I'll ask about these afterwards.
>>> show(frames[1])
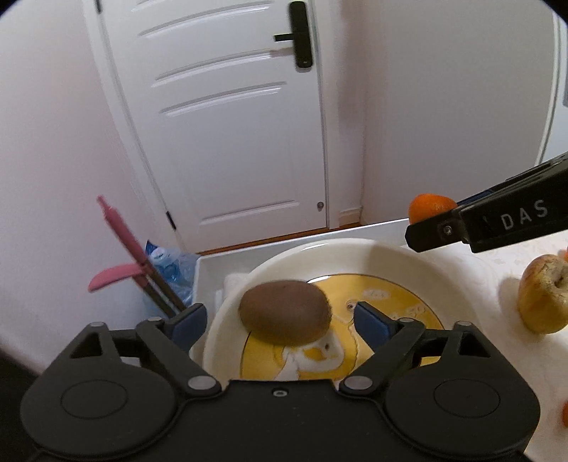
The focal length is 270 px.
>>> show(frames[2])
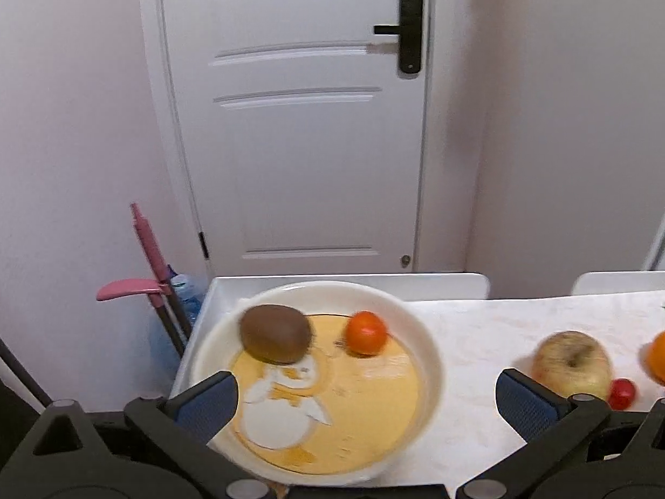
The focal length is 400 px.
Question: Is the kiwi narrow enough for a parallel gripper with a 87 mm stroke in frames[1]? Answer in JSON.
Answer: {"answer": true}

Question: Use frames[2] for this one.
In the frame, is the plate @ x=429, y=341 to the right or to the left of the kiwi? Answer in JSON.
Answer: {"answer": "right"}

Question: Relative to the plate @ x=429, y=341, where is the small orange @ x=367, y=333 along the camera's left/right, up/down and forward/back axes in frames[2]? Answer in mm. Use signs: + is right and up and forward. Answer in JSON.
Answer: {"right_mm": -52, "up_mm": 7, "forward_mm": 2}

